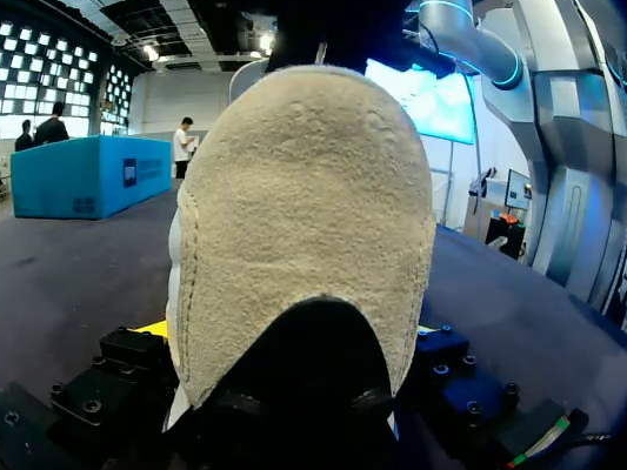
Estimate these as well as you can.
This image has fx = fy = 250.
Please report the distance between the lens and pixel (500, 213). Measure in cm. 196.8
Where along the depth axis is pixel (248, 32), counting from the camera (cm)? 425.8
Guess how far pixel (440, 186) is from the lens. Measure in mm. 3001
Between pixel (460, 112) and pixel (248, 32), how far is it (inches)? 209.0
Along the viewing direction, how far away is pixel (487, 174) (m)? 2.431
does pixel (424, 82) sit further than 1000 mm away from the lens Yes.
